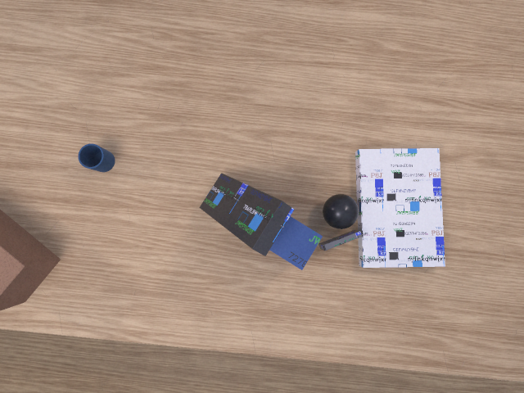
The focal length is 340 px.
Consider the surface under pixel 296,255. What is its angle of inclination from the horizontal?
0 deg.

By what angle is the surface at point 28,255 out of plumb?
0 deg.

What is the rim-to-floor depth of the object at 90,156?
4.4 centimeters.

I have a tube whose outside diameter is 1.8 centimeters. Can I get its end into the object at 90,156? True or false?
True.

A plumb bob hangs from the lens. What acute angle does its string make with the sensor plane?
86 deg.

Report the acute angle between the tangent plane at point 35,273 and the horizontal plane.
90 deg.

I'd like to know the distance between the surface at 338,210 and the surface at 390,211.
9.8 centimeters.

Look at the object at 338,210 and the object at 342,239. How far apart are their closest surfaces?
1.0 centimeters.

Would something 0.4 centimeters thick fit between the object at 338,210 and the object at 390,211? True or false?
True.

